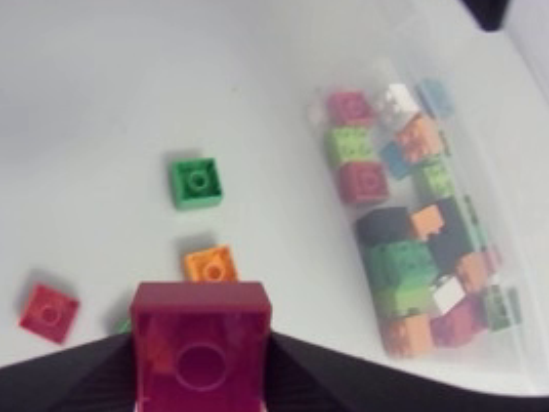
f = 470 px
So how far away from us is pixel [330, 31] in this picture? Answer in a sentence.
The distance from the camera to pixel [330, 31] is 460 millimeters.
Work out how far the dark red brick at [199, 351] is from the camera's viewpoint. Answer in a sentence.
Seen from the camera, the dark red brick at [199, 351] lies at a depth of 103 millimeters.
Tell me how far it is between pixel [136, 388] and the dark red brick at [199, 351]. Answer in a sentence.
The estimated distance from the dark red brick at [199, 351] to pixel [136, 388] is 18 millimeters.
What's the depth of pixel [291, 388] in this frame? Answer in a sentence.
The picture puts pixel [291, 388] at a depth of 83 millimeters.
Going by depth from the camera, is pixel [490, 101] the nearer one relative to pixel [136, 388]?
No
